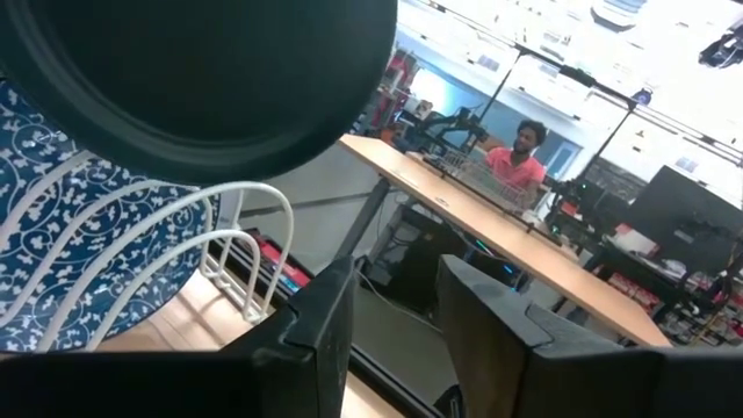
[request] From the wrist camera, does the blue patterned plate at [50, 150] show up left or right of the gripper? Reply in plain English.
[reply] Compared with the jaws, the blue patterned plate at [50, 150] is off to the left.
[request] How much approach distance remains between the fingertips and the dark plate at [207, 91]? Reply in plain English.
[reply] The forward offset of the dark plate at [207, 91] from the gripper's fingertips along the gripper's pointing direction is 11.8 centimetres.
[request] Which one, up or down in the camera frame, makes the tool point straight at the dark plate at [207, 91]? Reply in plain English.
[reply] For the jaws to point directly at the dark plate at [207, 91], the camera frame direction is up.
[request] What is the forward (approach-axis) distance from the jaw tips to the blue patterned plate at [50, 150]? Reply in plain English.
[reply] In the gripper's forward direction, the gap from the tips to the blue patterned plate at [50, 150] measures 11.8 centimetres.
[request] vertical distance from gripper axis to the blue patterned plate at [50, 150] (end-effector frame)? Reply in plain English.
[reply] In the gripper's frame, the blue patterned plate at [50, 150] sits relative to its pointing line, up or down, at 0.9 centimetres up.
